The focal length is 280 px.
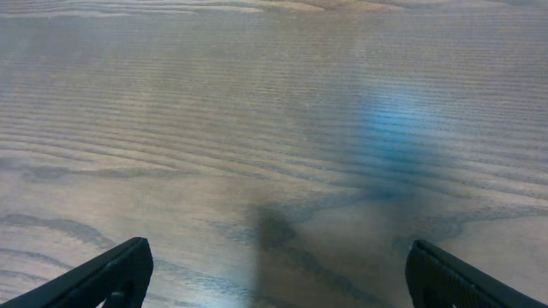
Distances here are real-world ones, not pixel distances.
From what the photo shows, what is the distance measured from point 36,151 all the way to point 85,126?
4.9cm

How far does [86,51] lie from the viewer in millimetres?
303

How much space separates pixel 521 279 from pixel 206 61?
28.2cm

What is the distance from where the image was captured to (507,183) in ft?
0.579

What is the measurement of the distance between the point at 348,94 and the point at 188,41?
0.173 m

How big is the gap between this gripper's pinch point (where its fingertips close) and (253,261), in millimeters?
94

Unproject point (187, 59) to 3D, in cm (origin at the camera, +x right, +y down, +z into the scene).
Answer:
(-8.7, -9.3, 27.2)

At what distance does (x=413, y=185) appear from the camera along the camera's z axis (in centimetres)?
18.5

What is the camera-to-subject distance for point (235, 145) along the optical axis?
220 mm

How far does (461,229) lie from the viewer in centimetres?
16.9

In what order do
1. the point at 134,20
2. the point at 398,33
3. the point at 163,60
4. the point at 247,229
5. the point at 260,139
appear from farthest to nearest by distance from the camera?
the point at 134,20, the point at 163,60, the point at 398,33, the point at 260,139, the point at 247,229

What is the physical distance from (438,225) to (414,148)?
0.054 metres

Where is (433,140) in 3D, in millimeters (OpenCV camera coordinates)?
(112, -10, 197)

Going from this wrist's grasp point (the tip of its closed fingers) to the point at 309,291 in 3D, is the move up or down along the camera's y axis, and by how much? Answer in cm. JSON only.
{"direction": "down", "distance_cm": 4.9}

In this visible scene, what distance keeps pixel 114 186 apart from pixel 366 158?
0.647ft

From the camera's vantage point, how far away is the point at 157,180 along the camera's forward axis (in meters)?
0.218

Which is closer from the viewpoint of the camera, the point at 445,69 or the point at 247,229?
the point at 247,229

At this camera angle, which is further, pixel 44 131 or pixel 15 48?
pixel 15 48

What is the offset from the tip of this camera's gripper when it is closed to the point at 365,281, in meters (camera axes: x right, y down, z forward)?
(0.054, 0.042, 0.070)

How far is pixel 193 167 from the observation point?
0.218m

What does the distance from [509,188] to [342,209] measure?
4.16 inches

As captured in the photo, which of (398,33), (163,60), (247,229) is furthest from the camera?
(163,60)

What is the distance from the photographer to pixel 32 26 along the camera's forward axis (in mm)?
341

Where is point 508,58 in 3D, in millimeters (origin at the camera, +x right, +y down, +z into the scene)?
(182, -75, 216)

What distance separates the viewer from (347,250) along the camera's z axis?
0.175 m

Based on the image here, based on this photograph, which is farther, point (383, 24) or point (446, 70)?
point (383, 24)

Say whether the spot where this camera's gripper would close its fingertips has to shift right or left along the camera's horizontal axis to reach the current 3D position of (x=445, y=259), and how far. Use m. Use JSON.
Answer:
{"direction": "right", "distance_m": 0.048}
